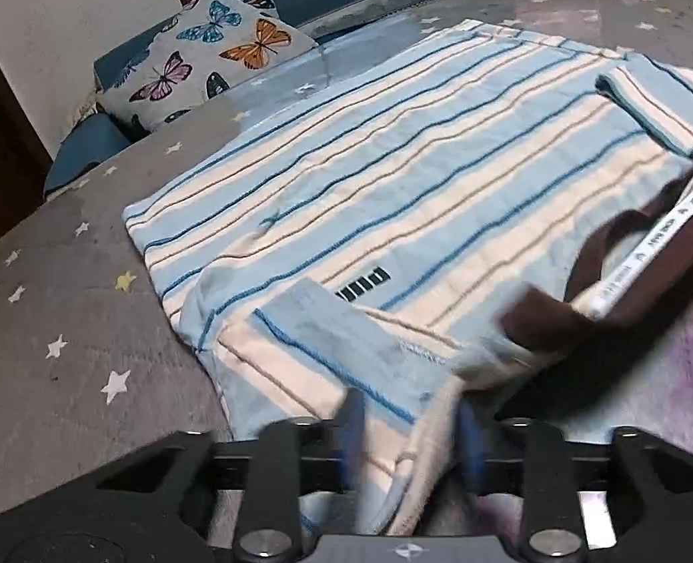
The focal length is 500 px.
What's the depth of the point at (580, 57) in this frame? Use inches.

Maybe 14.0 in.

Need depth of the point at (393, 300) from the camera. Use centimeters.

That's 23.3 cm.

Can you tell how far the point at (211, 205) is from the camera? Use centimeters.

Depth: 36.3 cm.

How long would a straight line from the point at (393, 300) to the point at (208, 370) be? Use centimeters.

Just about 9.8 cm.

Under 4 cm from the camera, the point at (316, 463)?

No.

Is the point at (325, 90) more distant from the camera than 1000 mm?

No.

